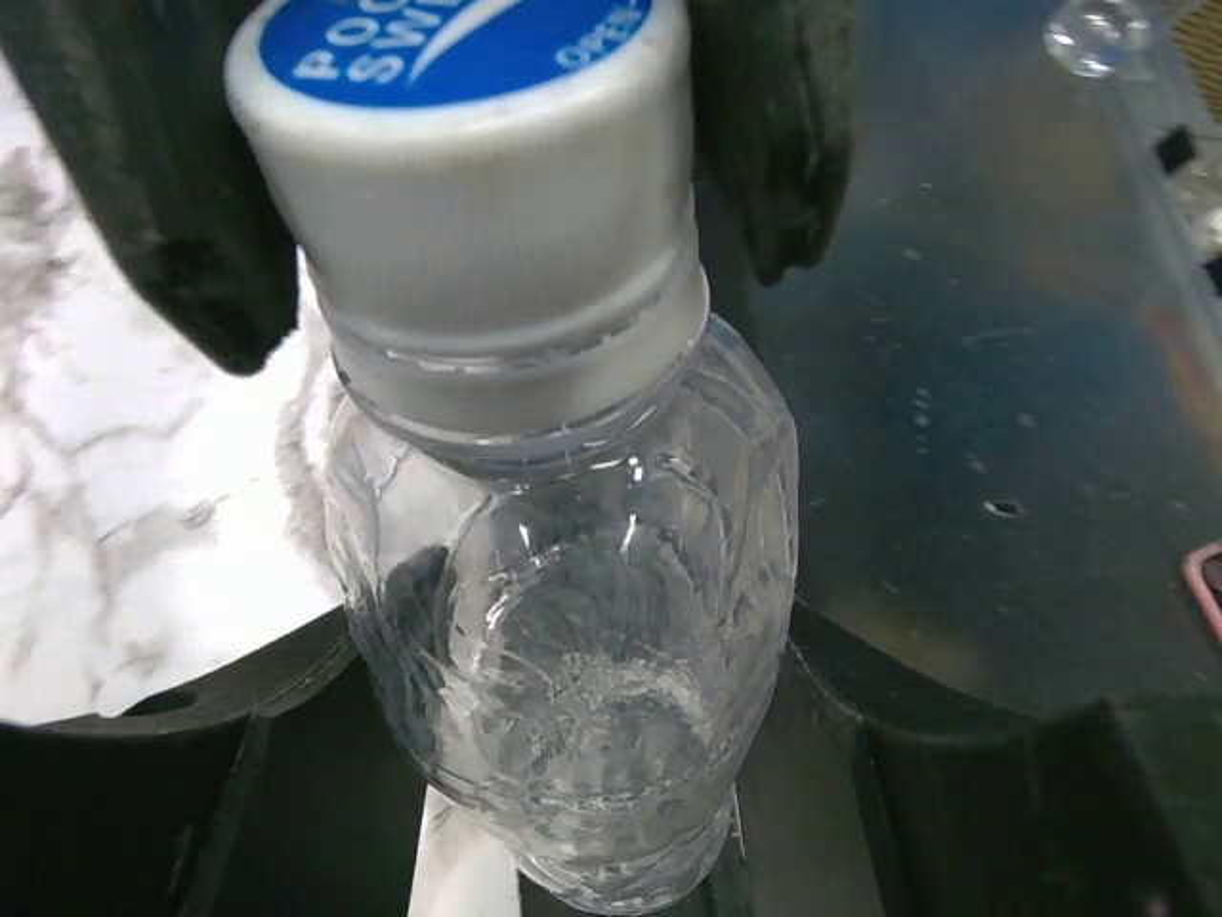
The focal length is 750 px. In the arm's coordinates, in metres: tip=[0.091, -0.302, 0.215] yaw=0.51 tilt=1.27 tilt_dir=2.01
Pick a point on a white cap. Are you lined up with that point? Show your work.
White cap: at (478, 161)
Spot straight below the gripper: (584, 561)
Offset right in the picture ≈ -0.026 m
Offset up in the picture ≈ -0.008 m (measured in the arm's xy plane; from this camera angle, the point appears above the landing spot)
Picture right, in the arm's axes = (cos(yaw), sin(yaw)) = (cos(0.51), sin(0.51)) = (0.873, 0.488)
Picture up, in the arm's axes = (-sin(yaw), cos(yaw)) = (-0.488, 0.873)
Move = offset right × picture right + offset up × picture up = -0.026 × (0.873, 0.488) + (-0.008) × (-0.488, 0.873) = (-0.019, -0.020) m
Goal = tip + move = (0.091, -0.302) + (-0.019, -0.020) = (0.072, -0.322) m
Length of the move = √((-0.019)² + (-0.020)²) = 0.028 m
Lined up (within 0.02 m)? 0.028 ≥ 0.02, so no
